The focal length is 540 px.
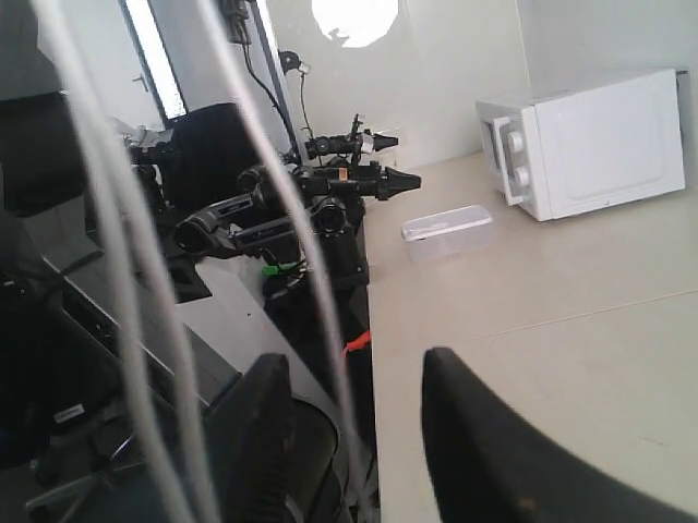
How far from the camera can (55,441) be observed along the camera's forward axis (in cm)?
137.4

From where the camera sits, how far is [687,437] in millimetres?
534

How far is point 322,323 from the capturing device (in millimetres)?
1332

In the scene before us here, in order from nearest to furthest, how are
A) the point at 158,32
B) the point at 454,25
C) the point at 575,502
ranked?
the point at 575,502 < the point at 454,25 < the point at 158,32

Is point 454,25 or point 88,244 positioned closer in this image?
point 88,244

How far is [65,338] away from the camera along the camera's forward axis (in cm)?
36.8

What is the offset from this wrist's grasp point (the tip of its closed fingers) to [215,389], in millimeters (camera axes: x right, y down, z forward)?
(-98, 76, 277)

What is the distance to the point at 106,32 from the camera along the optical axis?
11.733 ft

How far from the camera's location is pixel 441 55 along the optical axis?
2059 mm

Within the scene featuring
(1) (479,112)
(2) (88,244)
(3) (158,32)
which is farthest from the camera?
(3) (158,32)

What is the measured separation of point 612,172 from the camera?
1143 millimetres

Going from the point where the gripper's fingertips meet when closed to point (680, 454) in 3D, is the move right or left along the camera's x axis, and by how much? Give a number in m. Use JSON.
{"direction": "right", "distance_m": 0.316}

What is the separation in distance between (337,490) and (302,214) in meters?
0.789

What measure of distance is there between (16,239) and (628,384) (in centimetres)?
63.1

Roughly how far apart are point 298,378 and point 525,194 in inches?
27.67

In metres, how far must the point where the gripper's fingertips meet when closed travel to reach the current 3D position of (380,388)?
0.653

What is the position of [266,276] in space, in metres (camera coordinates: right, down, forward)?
(-0.212, 0.096, 1.423)

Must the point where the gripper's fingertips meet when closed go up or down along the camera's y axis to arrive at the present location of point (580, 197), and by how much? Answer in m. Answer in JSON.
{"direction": "up", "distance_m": 0.125}

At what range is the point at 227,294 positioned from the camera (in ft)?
4.391

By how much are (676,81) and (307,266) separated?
0.883m

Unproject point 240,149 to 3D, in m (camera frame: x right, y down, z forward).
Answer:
(-0.418, -0.356, 2.117)

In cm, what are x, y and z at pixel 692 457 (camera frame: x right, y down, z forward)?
(32.6, 20.5, 51.1)

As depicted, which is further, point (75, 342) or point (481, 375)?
point (481, 375)

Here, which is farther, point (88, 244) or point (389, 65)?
point (389, 65)

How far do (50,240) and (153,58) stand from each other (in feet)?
11.736

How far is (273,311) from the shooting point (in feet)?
4.443

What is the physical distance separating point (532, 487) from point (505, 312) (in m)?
0.828
